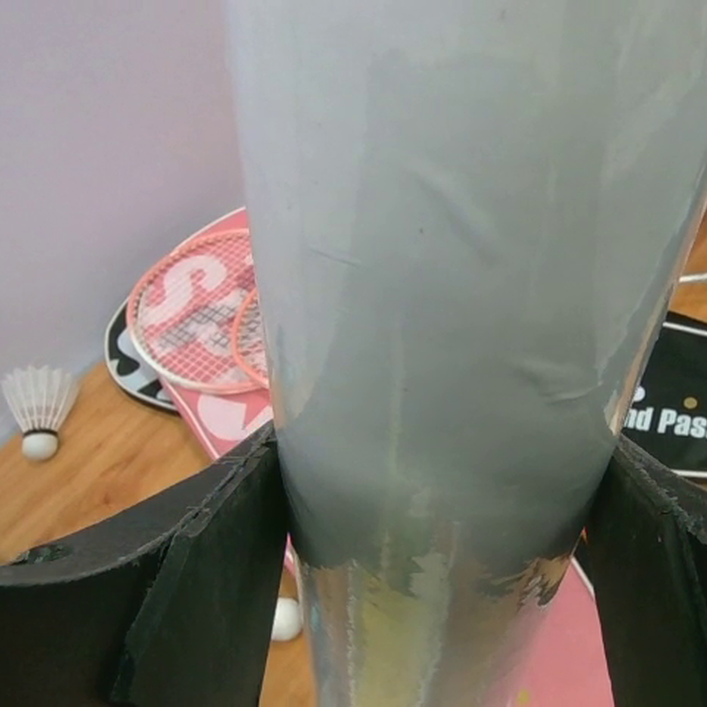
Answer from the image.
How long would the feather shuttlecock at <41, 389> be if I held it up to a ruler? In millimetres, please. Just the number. 73
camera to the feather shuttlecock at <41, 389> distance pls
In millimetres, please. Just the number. 567
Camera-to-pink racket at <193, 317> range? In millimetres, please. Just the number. 595
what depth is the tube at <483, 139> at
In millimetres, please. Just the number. 62
